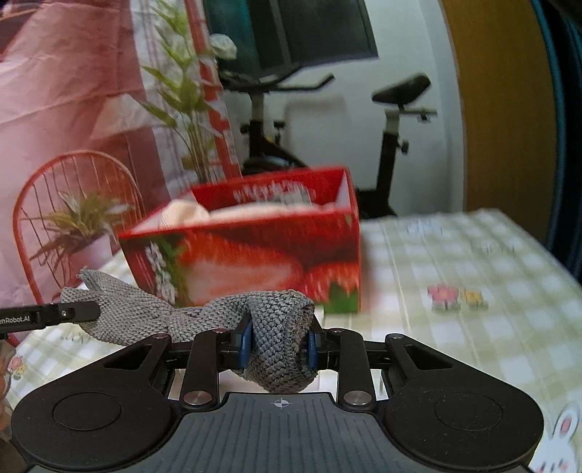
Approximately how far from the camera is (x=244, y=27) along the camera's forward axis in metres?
1.28

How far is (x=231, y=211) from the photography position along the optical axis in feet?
1.28

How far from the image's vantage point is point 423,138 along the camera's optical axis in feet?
3.48

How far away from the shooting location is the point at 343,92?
1125 millimetres

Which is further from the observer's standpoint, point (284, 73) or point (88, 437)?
point (284, 73)

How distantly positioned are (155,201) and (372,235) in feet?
2.16

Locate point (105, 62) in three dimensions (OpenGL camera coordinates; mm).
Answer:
(-507, 563, -525)

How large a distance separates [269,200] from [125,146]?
514 mm

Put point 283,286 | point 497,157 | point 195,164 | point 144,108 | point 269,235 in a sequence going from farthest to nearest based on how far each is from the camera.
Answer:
point 195,164, point 144,108, point 497,157, point 283,286, point 269,235

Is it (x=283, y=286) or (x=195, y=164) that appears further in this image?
(x=195, y=164)

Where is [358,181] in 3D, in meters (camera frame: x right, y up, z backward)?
(0.406, 0.371, -1.304)

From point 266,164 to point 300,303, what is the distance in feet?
3.74

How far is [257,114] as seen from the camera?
3.579ft

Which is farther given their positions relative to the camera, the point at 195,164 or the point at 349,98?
the point at 349,98

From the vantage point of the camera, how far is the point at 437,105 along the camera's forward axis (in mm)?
949

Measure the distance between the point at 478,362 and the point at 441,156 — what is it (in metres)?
1.18

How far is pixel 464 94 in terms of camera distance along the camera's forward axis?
475mm

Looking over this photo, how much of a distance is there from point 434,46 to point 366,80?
394 millimetres

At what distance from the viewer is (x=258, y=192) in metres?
0.49

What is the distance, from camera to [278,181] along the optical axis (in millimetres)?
473

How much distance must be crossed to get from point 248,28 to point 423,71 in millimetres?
1105

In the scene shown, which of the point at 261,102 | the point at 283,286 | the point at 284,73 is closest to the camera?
the point at 283,286

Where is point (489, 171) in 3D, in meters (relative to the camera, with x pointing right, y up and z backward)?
(0.554, 0.217, -0.531)
